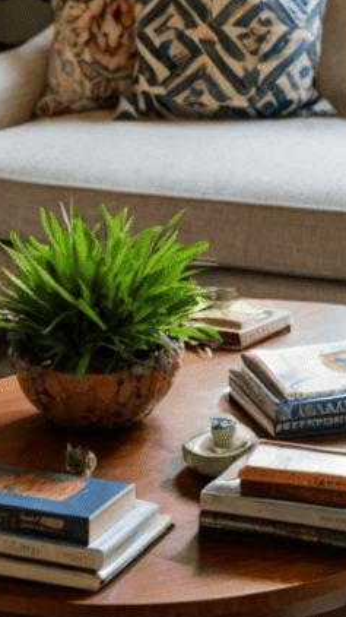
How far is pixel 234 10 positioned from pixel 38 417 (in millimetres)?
1653

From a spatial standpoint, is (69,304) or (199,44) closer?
(69,304)

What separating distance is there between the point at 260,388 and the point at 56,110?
1.79m

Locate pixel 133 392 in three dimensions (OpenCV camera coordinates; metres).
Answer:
(-0.05, 0.10, 1.98)

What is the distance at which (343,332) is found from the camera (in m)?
2.35

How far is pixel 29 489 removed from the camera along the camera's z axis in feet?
5.66

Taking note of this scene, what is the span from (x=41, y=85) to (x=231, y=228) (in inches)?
35.3

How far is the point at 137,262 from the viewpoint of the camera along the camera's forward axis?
6.36 feet

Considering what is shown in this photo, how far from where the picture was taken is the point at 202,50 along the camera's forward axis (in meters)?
3.56

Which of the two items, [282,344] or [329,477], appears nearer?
[329,477]

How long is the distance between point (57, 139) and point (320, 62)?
0.71 m

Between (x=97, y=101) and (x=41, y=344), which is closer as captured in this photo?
(x=41, y=344)

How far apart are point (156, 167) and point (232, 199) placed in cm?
21

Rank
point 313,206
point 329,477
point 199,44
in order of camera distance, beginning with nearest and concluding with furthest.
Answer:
point 329,477, point 313,206, point 199,44

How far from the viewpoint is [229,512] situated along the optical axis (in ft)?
5.78

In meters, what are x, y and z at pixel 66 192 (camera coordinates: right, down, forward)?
(-0.21, -0.23, 3.19)

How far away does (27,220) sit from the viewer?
322 cm

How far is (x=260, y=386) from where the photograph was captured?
2.05 meters

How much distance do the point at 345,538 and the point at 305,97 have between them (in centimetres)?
206

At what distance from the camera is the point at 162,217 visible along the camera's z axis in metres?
3.14

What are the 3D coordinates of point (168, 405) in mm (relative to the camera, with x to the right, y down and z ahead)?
(-6, 129, 2139)

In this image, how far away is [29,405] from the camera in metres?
2.16

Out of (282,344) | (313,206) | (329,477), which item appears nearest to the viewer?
(329,477)
